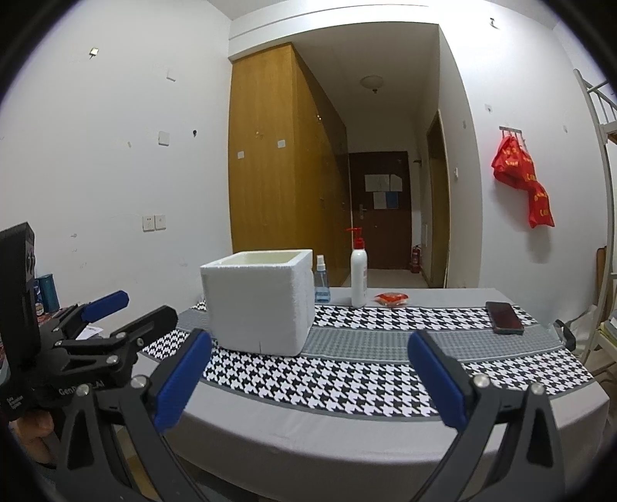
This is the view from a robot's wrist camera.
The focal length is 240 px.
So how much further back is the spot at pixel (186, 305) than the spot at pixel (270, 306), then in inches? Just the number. 40.5
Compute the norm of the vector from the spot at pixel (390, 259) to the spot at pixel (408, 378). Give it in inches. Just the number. 152.4
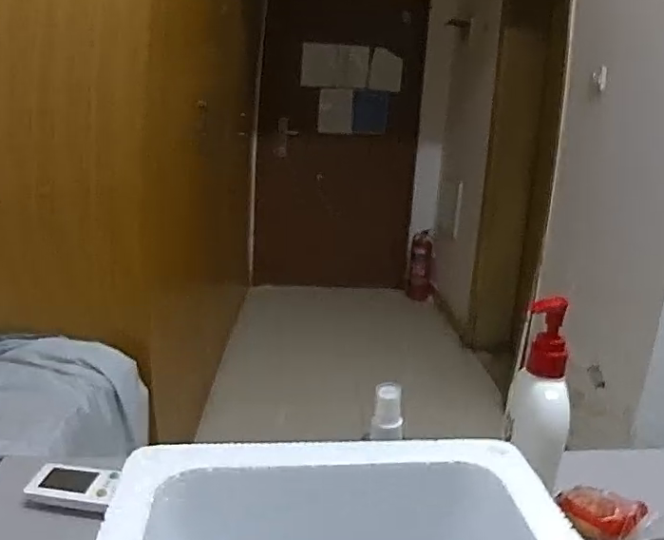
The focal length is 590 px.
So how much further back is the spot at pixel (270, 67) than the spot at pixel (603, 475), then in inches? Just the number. 124.7
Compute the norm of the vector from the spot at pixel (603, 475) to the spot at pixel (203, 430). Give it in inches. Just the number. 68.8
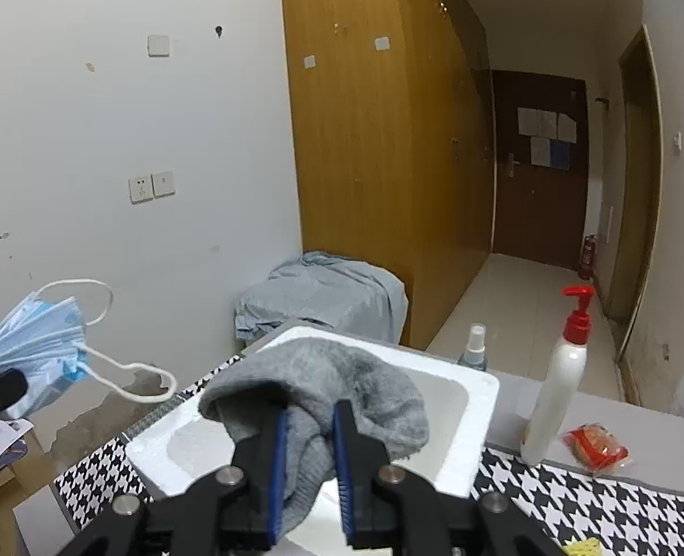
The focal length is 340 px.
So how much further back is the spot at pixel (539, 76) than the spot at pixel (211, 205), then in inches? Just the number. 56.7
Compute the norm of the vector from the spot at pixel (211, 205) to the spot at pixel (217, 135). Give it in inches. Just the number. 10.9
